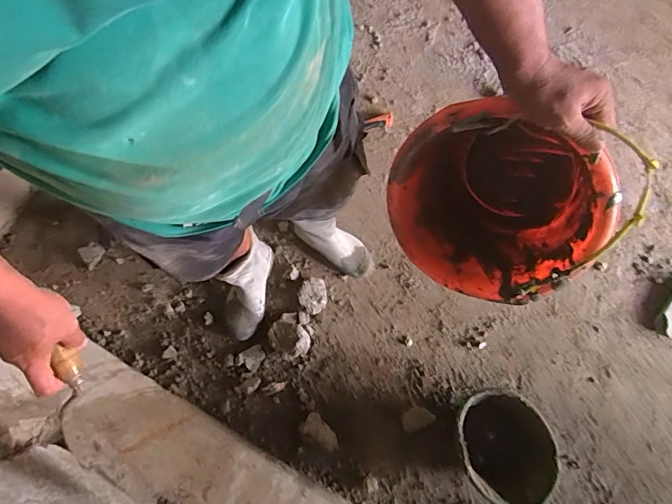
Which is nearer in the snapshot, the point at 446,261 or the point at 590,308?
the point at 446,261

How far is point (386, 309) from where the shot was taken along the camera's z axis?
1246 mm

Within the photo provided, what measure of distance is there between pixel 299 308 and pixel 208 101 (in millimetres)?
1001

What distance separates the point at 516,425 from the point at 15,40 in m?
1.127

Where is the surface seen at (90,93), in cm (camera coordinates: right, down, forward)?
(-12.8, -8.2, 22.4)

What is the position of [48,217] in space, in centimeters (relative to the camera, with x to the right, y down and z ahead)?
(-86.0, -10.4, 128.8)

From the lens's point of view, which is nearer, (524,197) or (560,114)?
(560,114)

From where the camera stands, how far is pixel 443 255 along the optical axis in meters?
0.704

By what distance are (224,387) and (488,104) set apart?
0.989m

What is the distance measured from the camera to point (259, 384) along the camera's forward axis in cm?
118.4

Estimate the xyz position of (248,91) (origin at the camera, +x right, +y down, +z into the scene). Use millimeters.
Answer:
(-54, -97, 264)

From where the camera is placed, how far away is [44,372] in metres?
0.486

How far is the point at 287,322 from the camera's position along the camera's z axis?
1.201 m

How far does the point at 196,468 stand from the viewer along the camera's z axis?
828 mm

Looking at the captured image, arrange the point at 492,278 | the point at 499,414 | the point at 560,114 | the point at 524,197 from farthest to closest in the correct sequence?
the point at 499,414
the point at 524,197
the point at 492,278
the point at 560,114

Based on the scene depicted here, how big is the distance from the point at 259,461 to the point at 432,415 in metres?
0.458

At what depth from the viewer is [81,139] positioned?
0.243m

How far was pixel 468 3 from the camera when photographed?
0.423 metres

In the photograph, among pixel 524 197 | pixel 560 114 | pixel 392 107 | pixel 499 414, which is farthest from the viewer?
pixel 392 107

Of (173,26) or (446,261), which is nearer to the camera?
(173,26)

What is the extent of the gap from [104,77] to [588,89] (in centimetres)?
45.1

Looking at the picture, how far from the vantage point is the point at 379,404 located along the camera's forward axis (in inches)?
46.15

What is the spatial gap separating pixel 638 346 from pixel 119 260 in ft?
4.822
